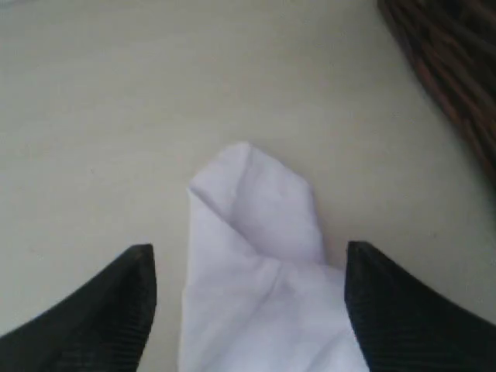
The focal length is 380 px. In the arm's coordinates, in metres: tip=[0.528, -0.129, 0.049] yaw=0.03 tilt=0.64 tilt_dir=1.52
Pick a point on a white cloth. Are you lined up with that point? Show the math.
White cloth: pixel (264, 309)
Spot straight below the gripper: (240, 272)
Gap right in the image ≈ 0.011 m
Gap up in the image ≈ -0.017 m
Image right, in the arm's axes = (cos(yaw), sin(yaw)) = (cos(0.03), sin(0.03)) = (1.000, 0.030)
Image up, in the arm's axes = (-sin(yaw), cos(yaw)) = (-0.030, 1.000)
Move = gap right × image right + gap up × image up = 0.011 × (1.000, 0.030) + (-0.017) × (-0.030, 1.000) = (0.012, -0.017) m
Target = tip + move = (0.528, -0.129) + (0.012, -0.017) = (0.540, -0.146) m
Length of the move = √(0.012² + (-0.017)²) = 0.021 m
Lined up (within 0.02 m)? 0.021 ≥ 0.02, so no
